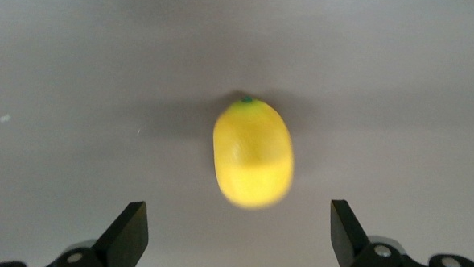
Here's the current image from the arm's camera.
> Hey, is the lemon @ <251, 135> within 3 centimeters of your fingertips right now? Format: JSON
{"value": false}
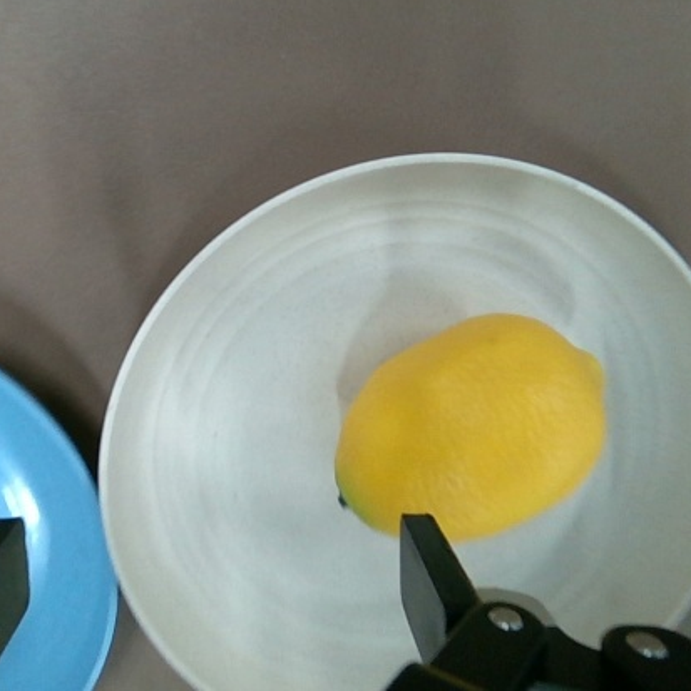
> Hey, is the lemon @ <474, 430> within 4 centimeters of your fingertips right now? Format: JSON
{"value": false}
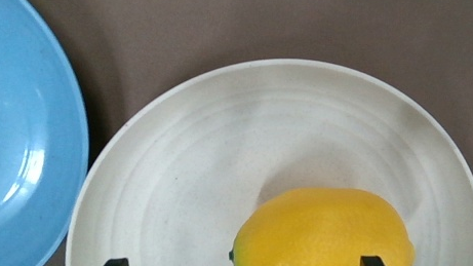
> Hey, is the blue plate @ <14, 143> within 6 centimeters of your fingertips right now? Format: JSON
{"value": false}
